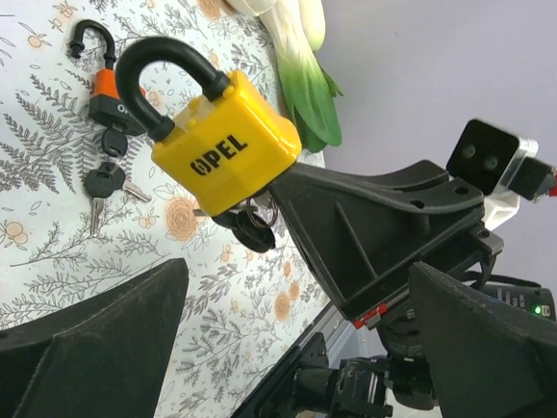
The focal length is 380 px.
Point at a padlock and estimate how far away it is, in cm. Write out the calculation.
Position in the image: (227, 143)
Endpoints: (128, 48), (266, 185)
Size in the image = √((266 - 128)² + (185 - 48)²) = 194 px
Real size ≈ 6.4 cm
Depth = focal length × real size / size in the image = 380 × 6.4 / 194 = 12.5 cm
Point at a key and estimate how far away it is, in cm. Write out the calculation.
Position in the image: (120, 182)
Endpoints: (102, 164), (137, 198)
Size in the image = √((137 - 102)² + (198 - 164)²) = 49 px
Real size ≈ 4.2 cm
Depth = focal length × real size / size in the image = 380 × 4.2 / 49 = 32.6 cm
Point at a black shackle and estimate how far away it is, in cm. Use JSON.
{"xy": [148, 51], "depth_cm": 11.8}
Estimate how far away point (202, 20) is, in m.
0.435
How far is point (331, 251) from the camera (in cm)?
19.1
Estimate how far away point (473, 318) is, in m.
0.093
